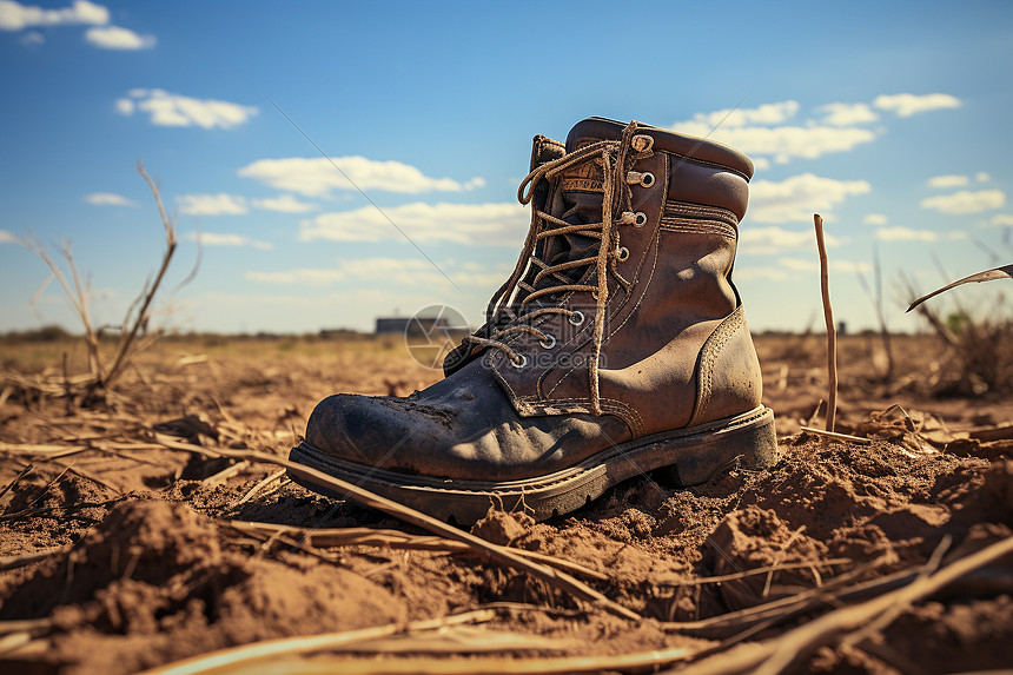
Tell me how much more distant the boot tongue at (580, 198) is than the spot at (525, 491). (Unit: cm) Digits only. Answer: 8
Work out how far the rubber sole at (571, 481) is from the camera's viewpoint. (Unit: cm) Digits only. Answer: 42
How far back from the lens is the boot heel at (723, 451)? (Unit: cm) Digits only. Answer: 48
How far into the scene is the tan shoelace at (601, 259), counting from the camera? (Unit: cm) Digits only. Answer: 46
